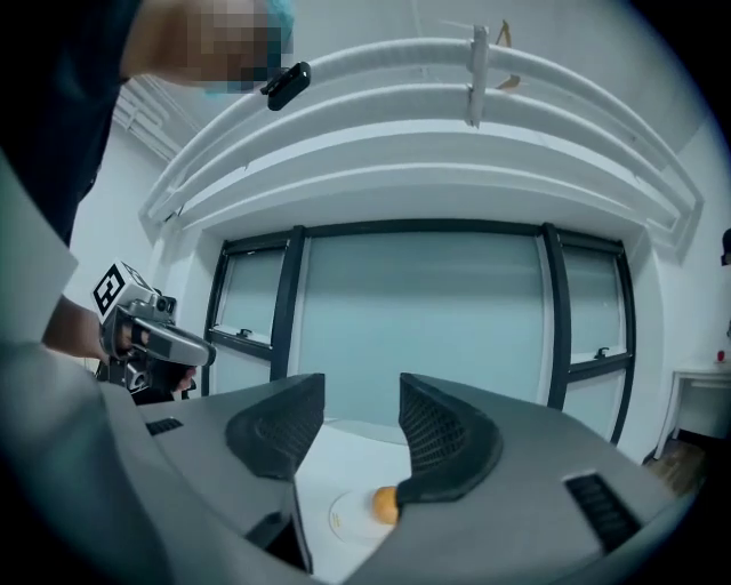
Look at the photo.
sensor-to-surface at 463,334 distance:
88cm
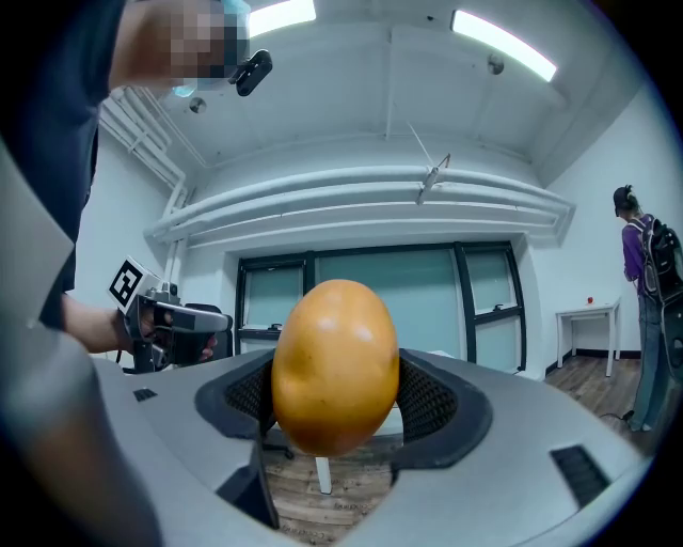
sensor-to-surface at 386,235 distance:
149cm
